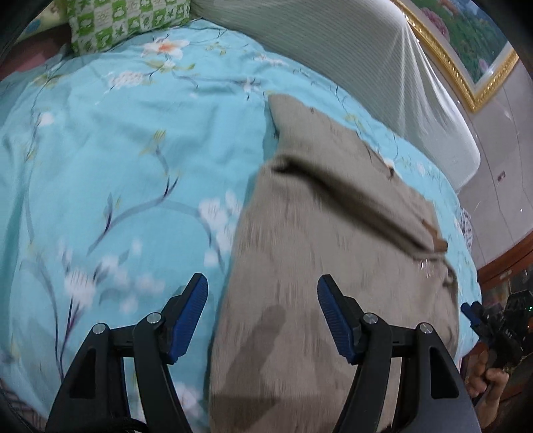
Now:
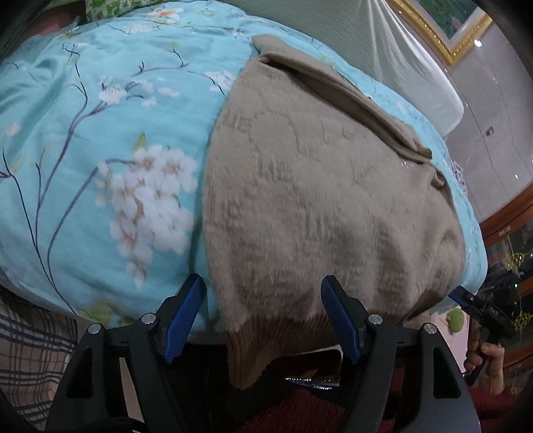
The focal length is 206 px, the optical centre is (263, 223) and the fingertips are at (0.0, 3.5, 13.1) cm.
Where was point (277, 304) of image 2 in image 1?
out of view
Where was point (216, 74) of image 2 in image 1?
[214, 209]
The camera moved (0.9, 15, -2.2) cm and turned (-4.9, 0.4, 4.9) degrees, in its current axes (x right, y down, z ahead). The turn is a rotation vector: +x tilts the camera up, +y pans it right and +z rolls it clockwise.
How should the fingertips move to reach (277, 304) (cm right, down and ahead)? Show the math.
Match in image 1: out of view, so can't triangulate
Depth: about 11.9 cm
Right of the camera: about 0.9 cm
Down from the camera: about 5.0 cm
Offset = (right, down, depth) - fingertips = (0.9, 5.0, 11.9) - (0.0, 3.5, 13.1) = (0.9, 1.5, -1.2) cm
Would closing now pinch that exact spot? maybe
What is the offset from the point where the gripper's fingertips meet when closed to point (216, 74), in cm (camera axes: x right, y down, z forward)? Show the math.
Match in image 1: (214, 209)
Lens distortion: too large to triangulate
Depth: about 17.8 cm
Right of the camera: about -5.2 cm
Down from the camera: about -16.3 cm
Offset = (right, down, depth) - fingertips = (-5.2, -16.3, 17.8) - (0.0, 3.5, 13.1) = (-5.2, -19.8, 4.7) cm
Would closing now pinch that exact spot? no
